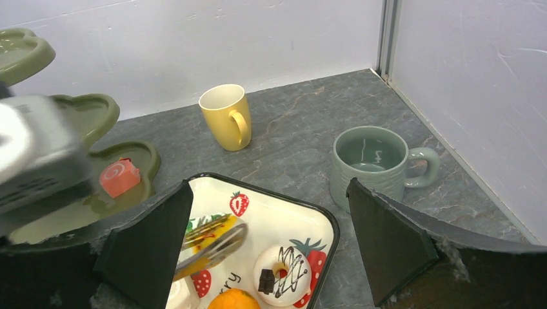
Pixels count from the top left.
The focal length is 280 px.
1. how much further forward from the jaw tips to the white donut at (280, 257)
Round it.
Approx. 3cm
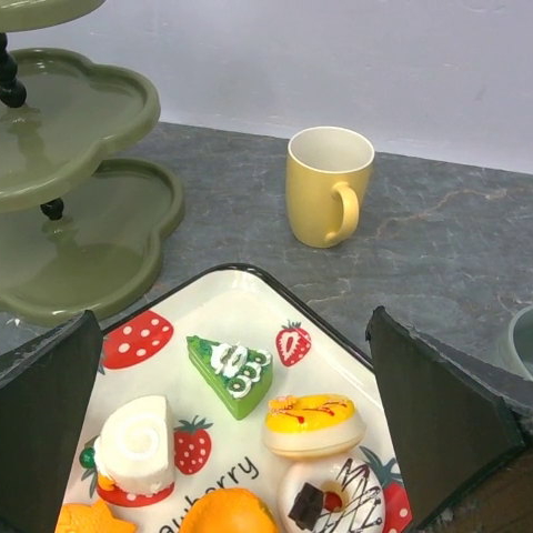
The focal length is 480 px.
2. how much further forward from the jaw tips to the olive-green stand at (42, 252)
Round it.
Approx. 24cm
